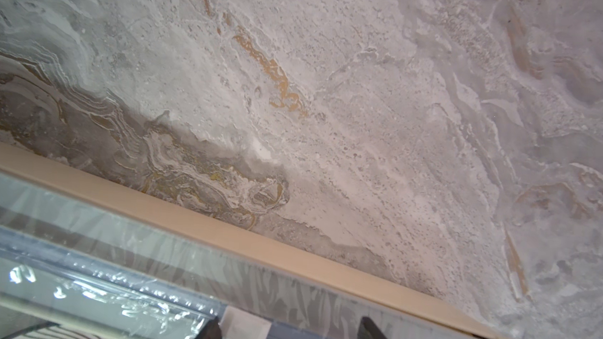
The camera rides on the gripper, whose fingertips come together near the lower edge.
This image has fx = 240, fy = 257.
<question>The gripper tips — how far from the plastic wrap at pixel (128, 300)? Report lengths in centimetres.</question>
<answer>That's about 6.8 cm.</answer>
